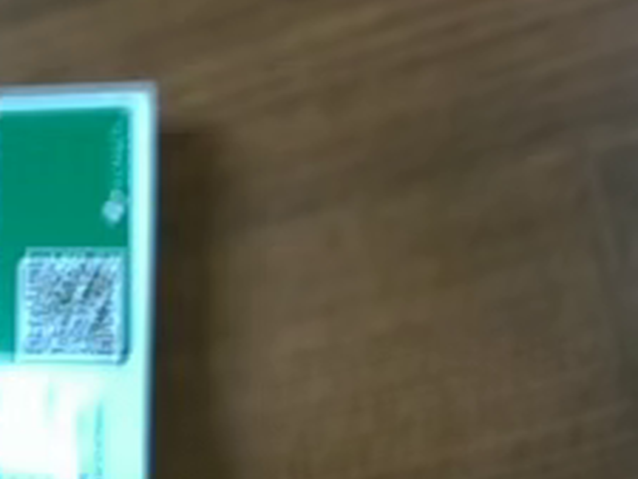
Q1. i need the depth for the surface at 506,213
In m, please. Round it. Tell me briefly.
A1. The surface at 506,213 appears at a camera distance of 0.16 meters.

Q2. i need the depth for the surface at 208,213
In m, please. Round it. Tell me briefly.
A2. The surface at 208,213 appears at a camera distance of 0.15 meters.

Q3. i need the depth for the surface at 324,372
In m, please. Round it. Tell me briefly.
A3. The surface at 324,372 appears at a camera distance of 0.15 meters.

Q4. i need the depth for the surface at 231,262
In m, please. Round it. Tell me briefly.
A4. The surface at 231,262 appears at a camera distance of 0.15 meters.

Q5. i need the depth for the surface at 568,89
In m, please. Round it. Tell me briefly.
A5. The surface at 568,89 appears at a camera distance of 0.16 meters.

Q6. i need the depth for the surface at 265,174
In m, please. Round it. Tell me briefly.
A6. The surface at 265,174 appears at a camera distance of 0.15 meters.

